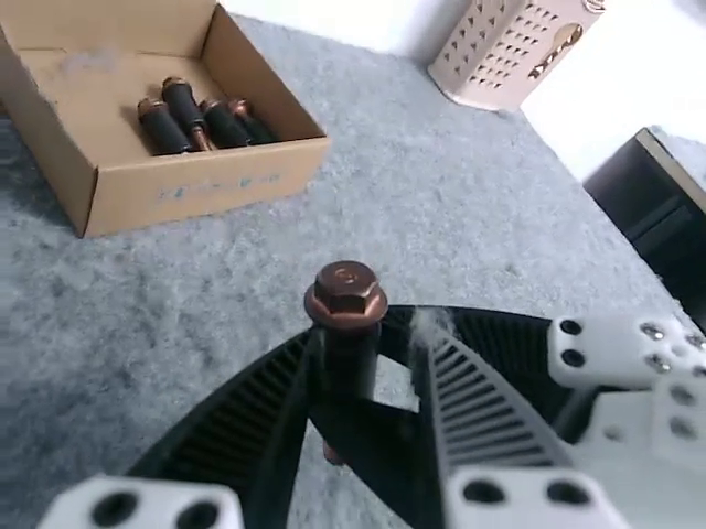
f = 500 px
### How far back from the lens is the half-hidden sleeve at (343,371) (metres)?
0.128 metres.

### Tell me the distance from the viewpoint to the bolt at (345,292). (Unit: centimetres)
12.0 centimetres.

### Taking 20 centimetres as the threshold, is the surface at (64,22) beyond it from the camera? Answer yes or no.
Yes.

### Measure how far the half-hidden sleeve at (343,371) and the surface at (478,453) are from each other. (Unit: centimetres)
5.0 centimetres.

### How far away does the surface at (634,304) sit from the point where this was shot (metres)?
0.505 metres.

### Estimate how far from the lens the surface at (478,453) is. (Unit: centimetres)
8.5 centimetres.

